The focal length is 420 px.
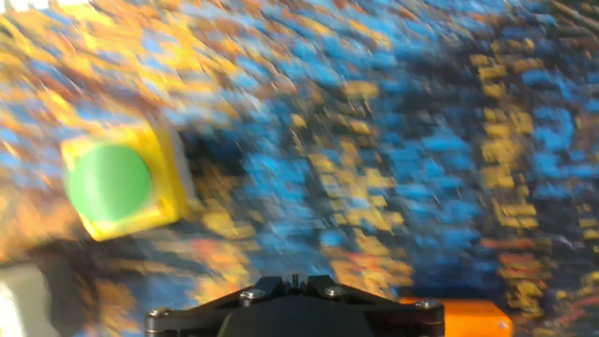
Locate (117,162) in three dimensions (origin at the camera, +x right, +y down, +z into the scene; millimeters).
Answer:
(-132, -1, 302)

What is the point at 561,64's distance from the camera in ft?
1.240

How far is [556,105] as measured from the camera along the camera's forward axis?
0.380 m

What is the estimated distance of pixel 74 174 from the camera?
0.303 metres

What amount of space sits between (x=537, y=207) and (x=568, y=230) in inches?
1.44

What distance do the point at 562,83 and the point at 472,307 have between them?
213 mm

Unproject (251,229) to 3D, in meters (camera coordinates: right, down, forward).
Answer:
(-0.047, 0.060, 0.387)

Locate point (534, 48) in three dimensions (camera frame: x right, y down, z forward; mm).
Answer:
(205, -103, 376)

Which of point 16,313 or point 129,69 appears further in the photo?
point 129,69

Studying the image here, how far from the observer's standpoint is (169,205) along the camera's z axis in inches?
12.93

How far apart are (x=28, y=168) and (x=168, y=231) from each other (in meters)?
0.140

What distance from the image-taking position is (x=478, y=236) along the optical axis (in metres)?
0.387

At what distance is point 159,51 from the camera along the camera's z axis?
0.379 m

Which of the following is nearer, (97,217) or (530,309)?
(97,217)

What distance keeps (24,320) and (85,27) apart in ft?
0.815

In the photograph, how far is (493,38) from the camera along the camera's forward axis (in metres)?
0.376

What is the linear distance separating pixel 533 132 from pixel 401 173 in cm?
12.3

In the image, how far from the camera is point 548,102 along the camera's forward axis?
14.96 inches

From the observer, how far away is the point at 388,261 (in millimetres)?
388

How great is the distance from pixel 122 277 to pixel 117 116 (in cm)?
14.7

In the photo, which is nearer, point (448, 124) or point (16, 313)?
point (16, 313)
